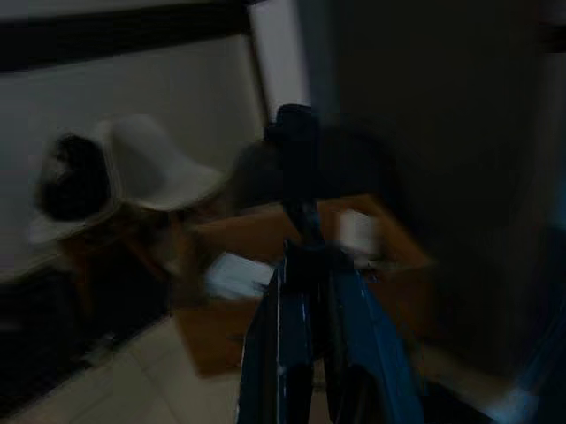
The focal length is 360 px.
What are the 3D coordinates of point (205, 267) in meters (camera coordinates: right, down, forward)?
(-0.168, 0.131, 0.789)

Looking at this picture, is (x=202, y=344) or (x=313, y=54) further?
(x=313, y=54)

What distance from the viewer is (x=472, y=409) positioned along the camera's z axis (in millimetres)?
866

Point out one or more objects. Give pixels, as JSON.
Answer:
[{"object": "white moulded chair", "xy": [141, 177]}]

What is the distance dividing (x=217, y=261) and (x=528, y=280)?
690 mm

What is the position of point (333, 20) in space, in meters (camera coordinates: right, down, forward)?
(0.124, -0.449, 0.866)

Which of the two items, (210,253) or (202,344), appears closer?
(202,344)

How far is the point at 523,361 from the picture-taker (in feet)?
2.84

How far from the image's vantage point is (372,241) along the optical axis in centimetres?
77.3

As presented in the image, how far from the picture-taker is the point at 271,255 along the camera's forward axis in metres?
0.84

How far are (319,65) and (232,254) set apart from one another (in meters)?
0.51

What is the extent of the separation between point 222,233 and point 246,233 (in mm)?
55

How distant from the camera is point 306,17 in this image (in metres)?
0.84

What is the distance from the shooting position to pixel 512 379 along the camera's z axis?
0.90 m

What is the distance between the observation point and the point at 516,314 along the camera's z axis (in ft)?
2.73

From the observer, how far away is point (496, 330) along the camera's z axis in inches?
34.63

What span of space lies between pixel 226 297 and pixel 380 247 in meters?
0.34
